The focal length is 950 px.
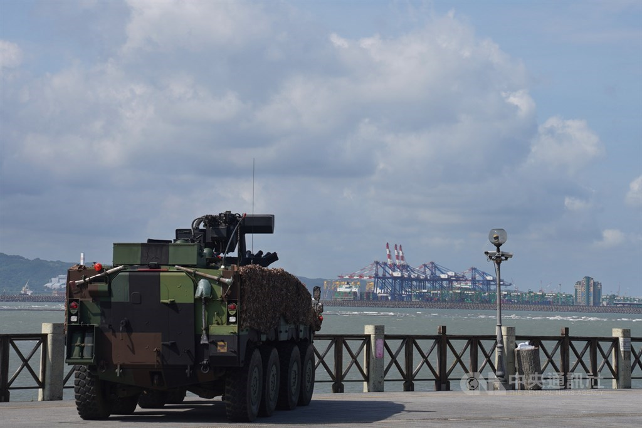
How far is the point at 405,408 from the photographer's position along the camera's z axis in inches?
712

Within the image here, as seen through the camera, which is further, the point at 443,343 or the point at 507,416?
the point at 443,343

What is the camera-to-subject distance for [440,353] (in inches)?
990

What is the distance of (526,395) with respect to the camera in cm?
2270

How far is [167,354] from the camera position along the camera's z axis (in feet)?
47.7

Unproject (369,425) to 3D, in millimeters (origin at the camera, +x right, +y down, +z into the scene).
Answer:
(740, 3219, 14492)

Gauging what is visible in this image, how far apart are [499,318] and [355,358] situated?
14.3 ft

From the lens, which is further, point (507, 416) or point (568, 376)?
point (568, 376)

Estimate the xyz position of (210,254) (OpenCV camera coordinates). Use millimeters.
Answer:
(-1826, 676, 15789)

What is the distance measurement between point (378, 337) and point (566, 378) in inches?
237

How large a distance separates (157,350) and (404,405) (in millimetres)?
6269

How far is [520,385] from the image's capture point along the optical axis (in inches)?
980

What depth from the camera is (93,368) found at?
14.7 meters

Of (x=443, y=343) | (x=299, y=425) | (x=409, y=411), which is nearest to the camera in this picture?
(x=299, y=425)

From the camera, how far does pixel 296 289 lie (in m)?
17.6

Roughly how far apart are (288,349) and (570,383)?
39.3 ft

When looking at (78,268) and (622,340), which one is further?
(622,340)

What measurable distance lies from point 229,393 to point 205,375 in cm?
47

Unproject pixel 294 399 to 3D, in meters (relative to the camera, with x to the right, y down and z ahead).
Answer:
(-0.49, 3.44, 17.66)

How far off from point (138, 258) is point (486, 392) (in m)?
11.8

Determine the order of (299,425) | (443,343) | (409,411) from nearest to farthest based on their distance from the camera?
1. (299,425)
2. (409,411)
3. (443,343)

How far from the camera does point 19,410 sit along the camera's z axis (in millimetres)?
16828

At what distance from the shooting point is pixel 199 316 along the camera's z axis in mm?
14578
